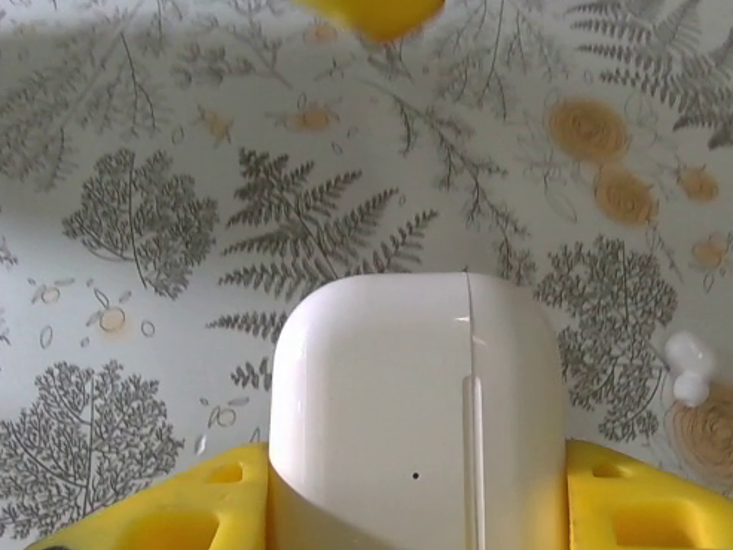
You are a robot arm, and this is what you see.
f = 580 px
[request] Which one is less deep in the scene, the spot at pixel [397, 397] or the white earbud @ [687, 366]?
[reply] The spot at pixel [397, 397] is nearer the lens.
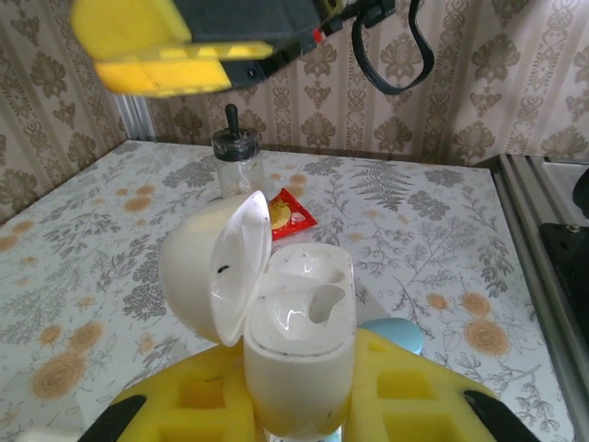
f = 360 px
[request] Which one is less deep in the scene, the spot at pixel [58, 84] or the smooth pale blue case @ [398, 332]?
[reply] The smooth pale blue case @ [398, 332] is nearer the lens.
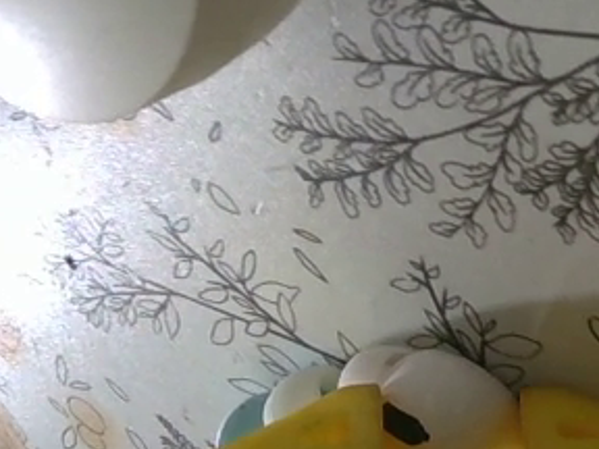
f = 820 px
[request] Which one is less deep in the scene, the spot at pixel [315, 28] or the spot at pixel [211, 395]?
[reply] The spot at pixel [315, 28] is nearer the lens.
